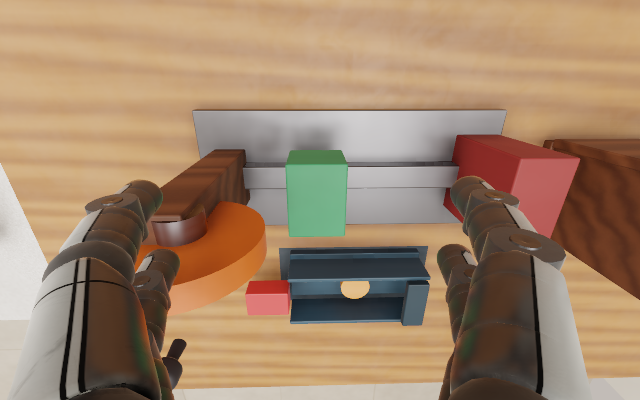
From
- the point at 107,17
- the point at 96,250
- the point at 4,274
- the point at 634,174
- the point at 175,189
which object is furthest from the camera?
the point at 4,274

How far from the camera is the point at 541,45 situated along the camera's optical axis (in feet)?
1.082

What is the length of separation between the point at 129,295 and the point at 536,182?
1.016 feet

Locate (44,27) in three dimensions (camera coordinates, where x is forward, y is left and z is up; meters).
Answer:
(0.309, 0.308, 0.193)

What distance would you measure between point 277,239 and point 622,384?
145.9 centimetres

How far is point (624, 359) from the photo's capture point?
558 mm

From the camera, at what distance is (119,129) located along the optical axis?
0.355 meters

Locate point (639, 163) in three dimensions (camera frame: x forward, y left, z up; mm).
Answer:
(266, -307, 35)

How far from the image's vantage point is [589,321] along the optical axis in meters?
0.513

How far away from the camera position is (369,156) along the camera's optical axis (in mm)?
362

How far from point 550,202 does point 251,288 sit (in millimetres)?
365

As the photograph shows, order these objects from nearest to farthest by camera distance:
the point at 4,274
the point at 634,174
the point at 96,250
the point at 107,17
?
the point at 96,250 → the point at 634,174 → the point at 107,17 → the point at 4,274

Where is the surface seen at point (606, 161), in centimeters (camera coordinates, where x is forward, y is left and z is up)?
(29.6, -30.6, 4.1)

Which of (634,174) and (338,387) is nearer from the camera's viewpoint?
(634,174)

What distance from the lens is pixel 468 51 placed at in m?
0.330

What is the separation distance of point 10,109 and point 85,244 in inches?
17.16

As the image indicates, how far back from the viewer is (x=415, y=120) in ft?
1.134

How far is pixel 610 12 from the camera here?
31.8 centimetres

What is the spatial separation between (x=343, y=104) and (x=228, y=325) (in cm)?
42.0

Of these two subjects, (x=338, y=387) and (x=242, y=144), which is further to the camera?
(x=338, y=387)

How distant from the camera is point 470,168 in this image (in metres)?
0.322

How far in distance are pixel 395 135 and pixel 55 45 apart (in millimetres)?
411
